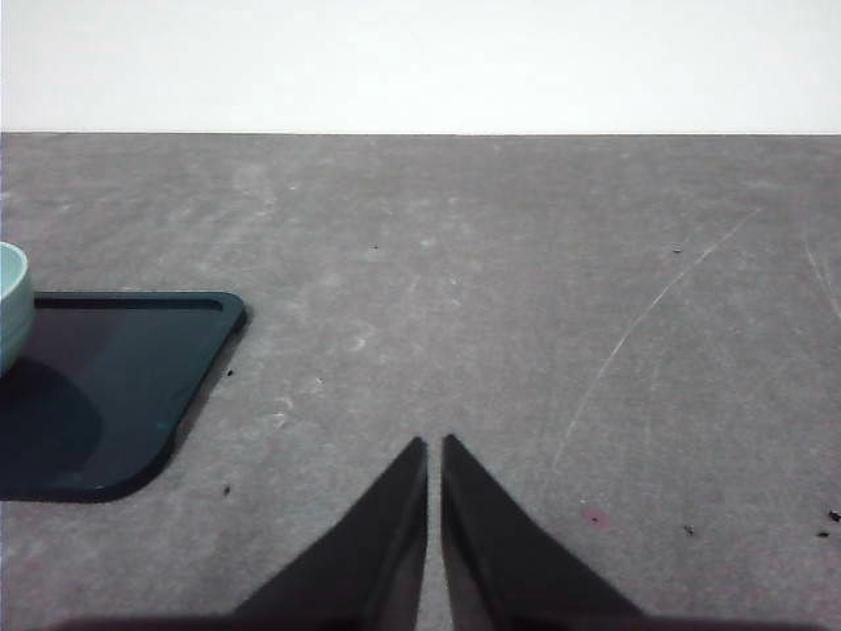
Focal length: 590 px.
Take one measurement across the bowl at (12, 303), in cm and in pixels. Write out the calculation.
Physical span ≈ 6.0 cm
Edge pixels: (17, 247), (17, 355)
Span in pixels = 355 - 247 = 108 px
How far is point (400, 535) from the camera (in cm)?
8.4
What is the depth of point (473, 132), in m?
0.685
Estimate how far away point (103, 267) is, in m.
0.434
